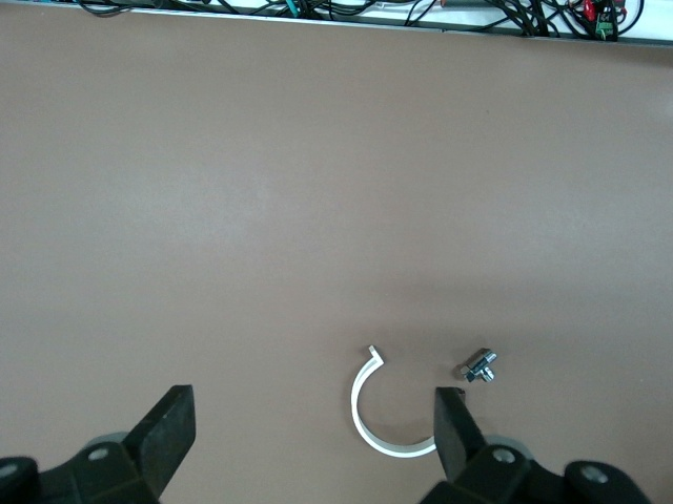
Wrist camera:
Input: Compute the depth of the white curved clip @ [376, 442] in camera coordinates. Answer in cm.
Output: 61.6 centimeters
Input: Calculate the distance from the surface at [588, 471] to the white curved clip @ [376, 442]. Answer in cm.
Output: 56.7 centimeters
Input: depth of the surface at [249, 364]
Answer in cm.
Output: 62.9 centimeters
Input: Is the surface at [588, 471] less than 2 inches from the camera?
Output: nope
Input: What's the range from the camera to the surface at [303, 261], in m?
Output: 0.625 meters
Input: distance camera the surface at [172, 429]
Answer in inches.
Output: 5.3 inches
